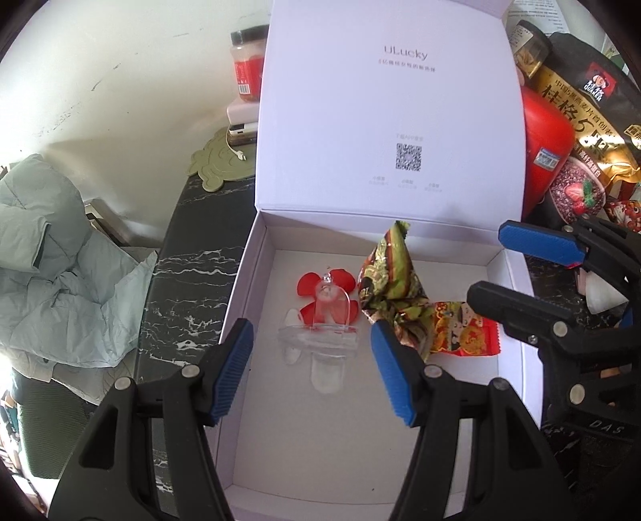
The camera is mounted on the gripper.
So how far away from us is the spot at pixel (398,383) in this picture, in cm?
That's 7.6 cm.
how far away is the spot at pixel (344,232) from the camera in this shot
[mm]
Around 195 mm.
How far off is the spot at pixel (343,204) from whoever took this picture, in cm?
The spot at pixel (343,204) sits about 17.5 cm away.
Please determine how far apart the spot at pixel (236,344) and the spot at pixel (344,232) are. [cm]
Somewhere around 12.9 cm.
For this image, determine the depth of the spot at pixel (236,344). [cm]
Somewhere near 9.4 cm.
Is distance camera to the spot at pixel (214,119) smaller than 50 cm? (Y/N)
Y
